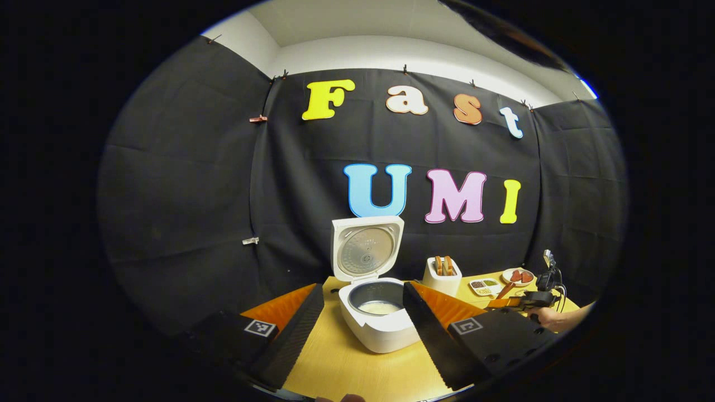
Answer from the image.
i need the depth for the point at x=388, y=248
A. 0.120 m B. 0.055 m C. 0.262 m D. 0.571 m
D. 0.571 m
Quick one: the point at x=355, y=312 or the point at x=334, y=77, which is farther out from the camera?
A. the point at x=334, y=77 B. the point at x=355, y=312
A. the point at x=334, y=77
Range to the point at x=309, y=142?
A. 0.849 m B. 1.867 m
A. 0.849 m
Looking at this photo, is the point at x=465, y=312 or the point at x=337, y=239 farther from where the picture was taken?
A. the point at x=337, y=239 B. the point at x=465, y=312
A. the point at x=337, y=239
